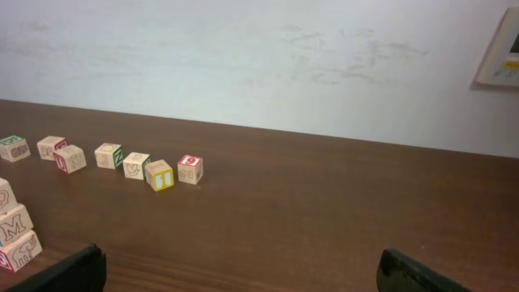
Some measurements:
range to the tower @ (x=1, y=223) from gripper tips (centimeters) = 27.7
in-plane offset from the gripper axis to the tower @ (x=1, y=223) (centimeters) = left by 22.1 and down by 9.3
